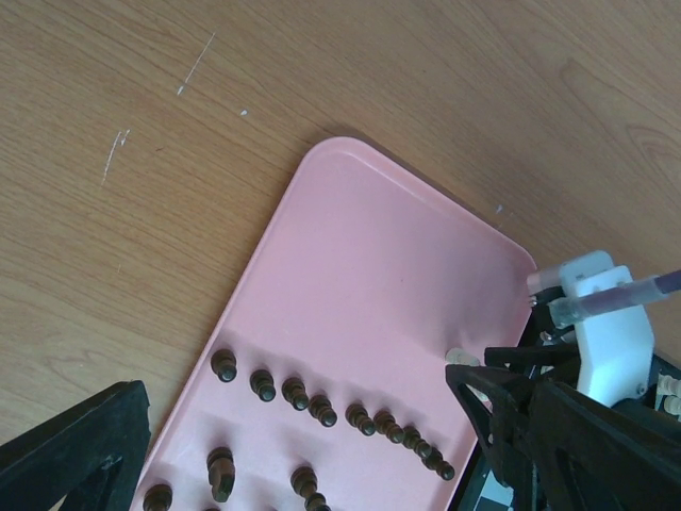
the spot at pixel (397,193) z distance from camera (mm): 304
camera depth of the spot at pixel (170,350) (mm): 258
the spot at pixel (575,476) depth from viewpoint (mm): 80
